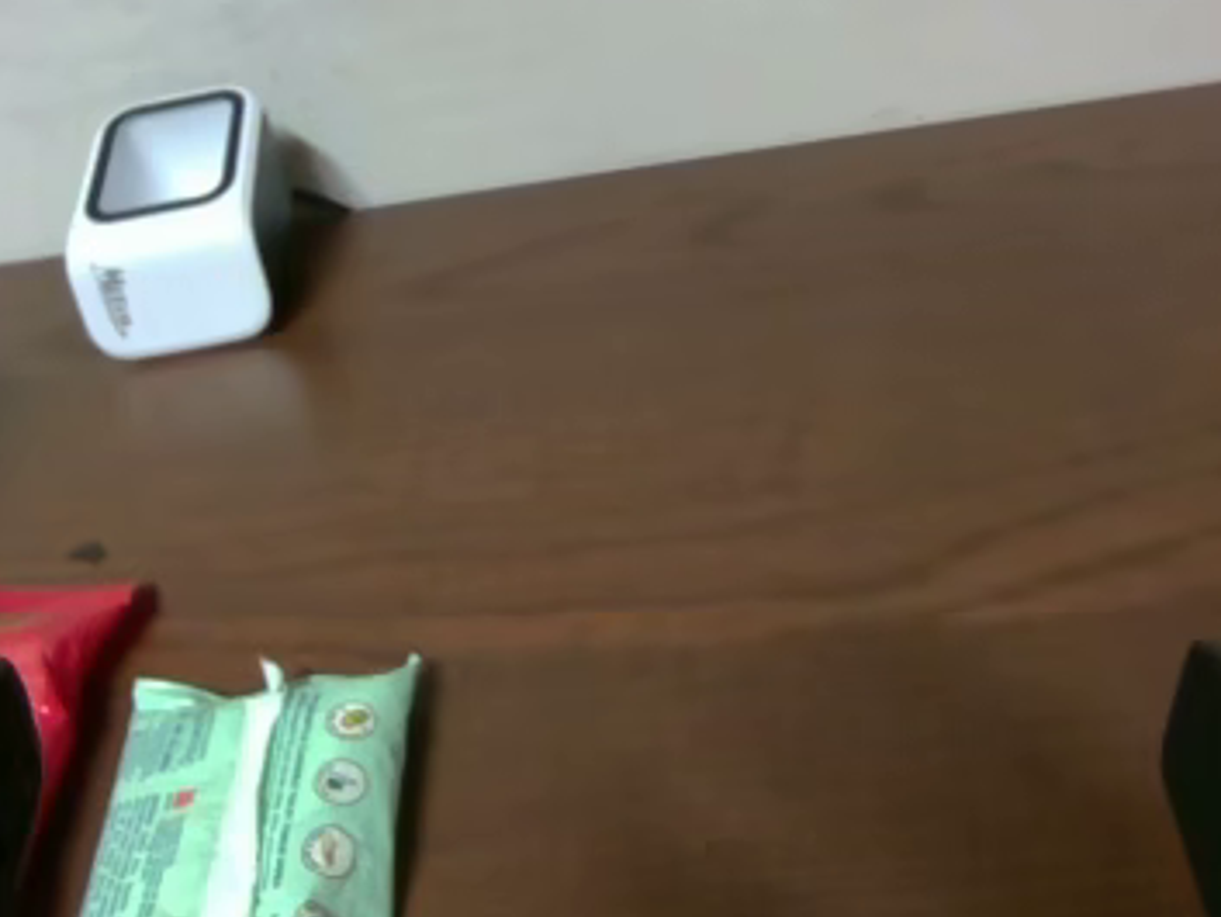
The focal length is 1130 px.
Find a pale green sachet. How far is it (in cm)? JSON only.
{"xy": [243, 852], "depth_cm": 25.3}
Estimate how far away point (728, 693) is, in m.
0.301
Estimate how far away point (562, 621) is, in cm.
33.6
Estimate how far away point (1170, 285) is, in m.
0.428
